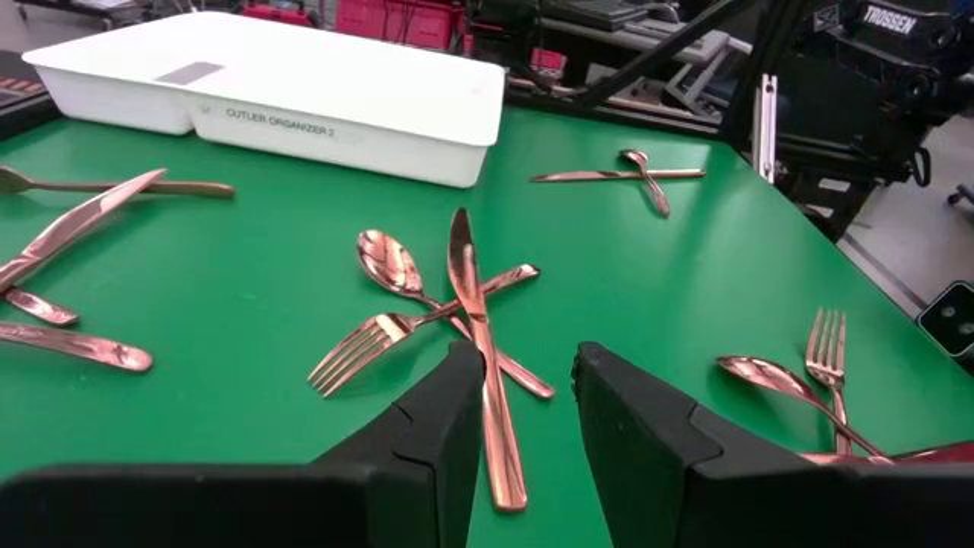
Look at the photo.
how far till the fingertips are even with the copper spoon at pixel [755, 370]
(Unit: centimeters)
About 15.5 centimeters
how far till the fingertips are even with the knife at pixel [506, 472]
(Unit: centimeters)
About 7.6 centimeters
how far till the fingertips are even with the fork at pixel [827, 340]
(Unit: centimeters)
About 21.8 centimeters
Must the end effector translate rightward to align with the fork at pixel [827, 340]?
Yes
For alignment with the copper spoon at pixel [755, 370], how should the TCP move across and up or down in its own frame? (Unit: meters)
0.144 meters right and 0.093 meters down
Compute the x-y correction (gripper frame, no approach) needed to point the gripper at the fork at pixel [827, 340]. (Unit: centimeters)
22.9 centimeters right and 10.5 centimeters down
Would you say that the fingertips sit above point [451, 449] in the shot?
Yes
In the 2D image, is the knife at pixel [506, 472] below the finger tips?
Yes
